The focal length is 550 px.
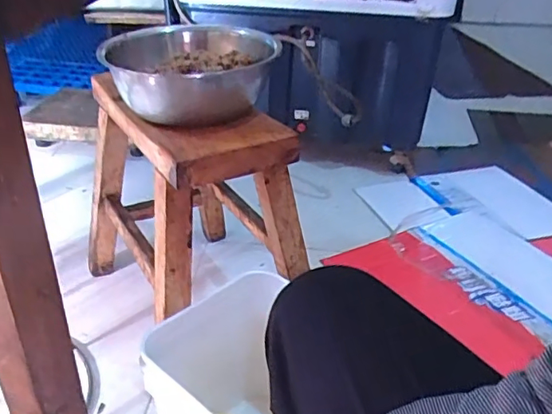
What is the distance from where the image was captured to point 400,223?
1.396 metres

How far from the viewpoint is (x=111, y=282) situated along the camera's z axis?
3.854ft

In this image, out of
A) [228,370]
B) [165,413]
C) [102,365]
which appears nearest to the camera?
[165,413]

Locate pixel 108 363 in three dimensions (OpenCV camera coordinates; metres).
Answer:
(-0.312, 0.291, 0.992)

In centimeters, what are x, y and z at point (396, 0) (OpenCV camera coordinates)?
(28.1, -48.7, 134.7)

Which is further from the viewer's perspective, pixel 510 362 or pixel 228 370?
pixel 510 362

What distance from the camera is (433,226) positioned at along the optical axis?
1406 mm

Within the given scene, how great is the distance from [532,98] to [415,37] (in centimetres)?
95.8

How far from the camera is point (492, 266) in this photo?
1347 mm

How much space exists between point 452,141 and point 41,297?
1.473 meters

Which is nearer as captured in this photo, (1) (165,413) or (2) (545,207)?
(1) (165,413)

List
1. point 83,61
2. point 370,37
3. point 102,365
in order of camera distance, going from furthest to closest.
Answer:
1. point 83,61
2. point 370,37
3. point 102,365

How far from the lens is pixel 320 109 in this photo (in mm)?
1626

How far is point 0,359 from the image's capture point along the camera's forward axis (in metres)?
0.562

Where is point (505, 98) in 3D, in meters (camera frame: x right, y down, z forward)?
(0.860, -0.406, 2.159)

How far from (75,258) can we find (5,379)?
712 millimetres

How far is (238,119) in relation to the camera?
2.850 ft

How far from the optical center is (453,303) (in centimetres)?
115.6

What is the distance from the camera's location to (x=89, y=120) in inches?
64.20

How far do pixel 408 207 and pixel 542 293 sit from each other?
391mm

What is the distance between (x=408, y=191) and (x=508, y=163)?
369 mm

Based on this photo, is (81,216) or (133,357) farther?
(81,216)

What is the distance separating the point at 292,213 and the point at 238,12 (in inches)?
30.08
